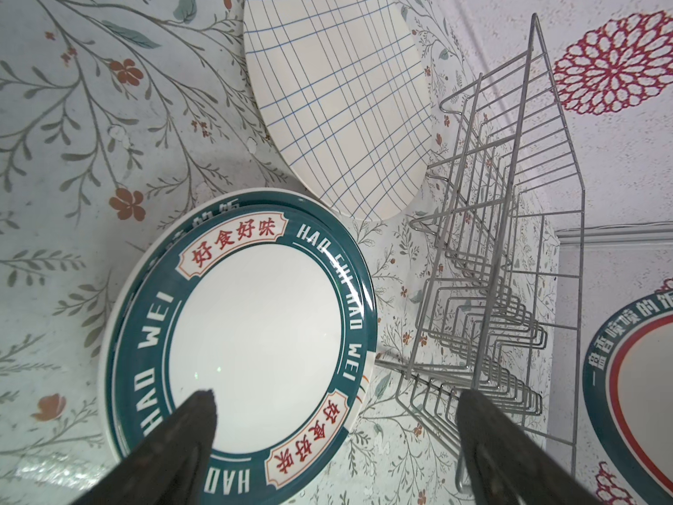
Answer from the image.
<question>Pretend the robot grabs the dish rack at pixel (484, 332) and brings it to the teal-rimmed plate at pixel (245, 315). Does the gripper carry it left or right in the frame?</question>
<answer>left</answer>
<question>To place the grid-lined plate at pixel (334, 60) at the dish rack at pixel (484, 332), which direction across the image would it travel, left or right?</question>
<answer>right</answer>
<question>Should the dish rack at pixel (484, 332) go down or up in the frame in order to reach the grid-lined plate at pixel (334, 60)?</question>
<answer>up</answer>
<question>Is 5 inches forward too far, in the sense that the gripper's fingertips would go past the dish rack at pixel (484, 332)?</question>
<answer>yes</answer>
